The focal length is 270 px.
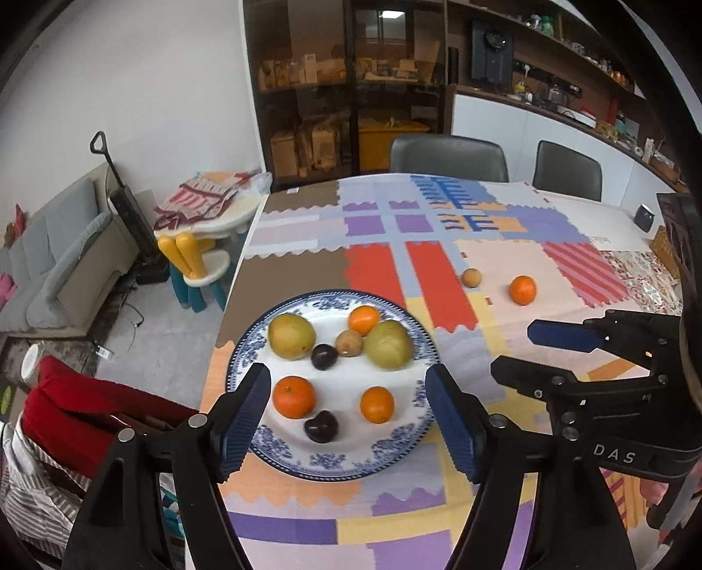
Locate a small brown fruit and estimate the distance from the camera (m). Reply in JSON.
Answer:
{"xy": [472, 277], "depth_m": 0.330}

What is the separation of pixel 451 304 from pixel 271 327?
0.709 ft

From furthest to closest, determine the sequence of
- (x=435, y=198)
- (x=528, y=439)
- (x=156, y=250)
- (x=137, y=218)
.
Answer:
(x=156, y=250)
(x=137, y=218)
(x=435, y=198)
(x=528, y=439)

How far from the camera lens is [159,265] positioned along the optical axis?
1.472 metres

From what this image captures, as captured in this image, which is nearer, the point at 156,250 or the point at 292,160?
the point at 292,160

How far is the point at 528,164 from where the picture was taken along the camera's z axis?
3.249 feet

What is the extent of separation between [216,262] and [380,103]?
3.623 feet

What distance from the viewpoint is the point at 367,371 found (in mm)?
262

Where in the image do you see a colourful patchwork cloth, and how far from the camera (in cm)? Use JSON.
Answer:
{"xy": [439, 518], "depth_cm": 16.0}

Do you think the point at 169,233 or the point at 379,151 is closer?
the point at 169,233

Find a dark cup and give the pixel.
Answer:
(646,217)

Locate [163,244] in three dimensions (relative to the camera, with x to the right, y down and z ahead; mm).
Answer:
(-792, -233, 945)

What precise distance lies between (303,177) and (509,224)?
3.304 feet

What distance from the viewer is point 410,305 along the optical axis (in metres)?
0.325

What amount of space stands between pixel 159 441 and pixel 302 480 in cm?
16.8

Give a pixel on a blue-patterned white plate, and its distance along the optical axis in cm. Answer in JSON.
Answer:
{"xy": [395, 443], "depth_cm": 20.2}

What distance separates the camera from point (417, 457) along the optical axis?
0.202 meters

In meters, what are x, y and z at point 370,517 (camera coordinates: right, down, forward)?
(0.019, 0.180, 0.167)

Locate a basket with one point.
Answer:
(667, 252)

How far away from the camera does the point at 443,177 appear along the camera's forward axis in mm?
622

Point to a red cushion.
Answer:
[66,417]

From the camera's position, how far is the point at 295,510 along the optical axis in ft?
0.566

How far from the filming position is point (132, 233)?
51.24 inches
